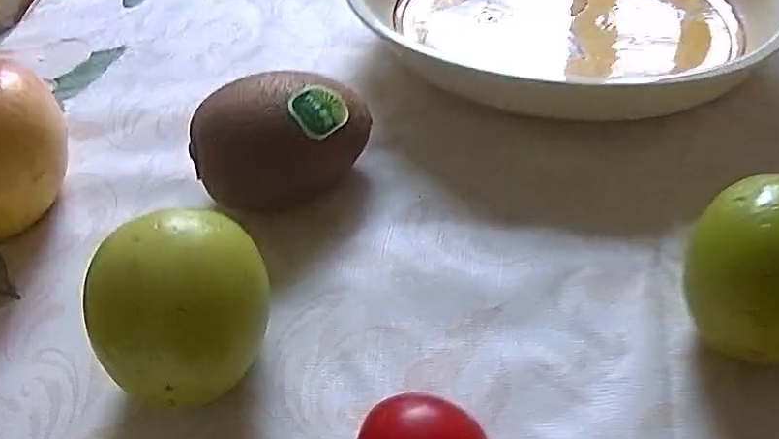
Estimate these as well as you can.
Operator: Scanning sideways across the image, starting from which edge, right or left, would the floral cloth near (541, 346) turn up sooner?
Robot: right
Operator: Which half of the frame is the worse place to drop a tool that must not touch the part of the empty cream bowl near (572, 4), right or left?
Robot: right
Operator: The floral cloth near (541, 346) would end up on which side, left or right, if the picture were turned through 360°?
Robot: right
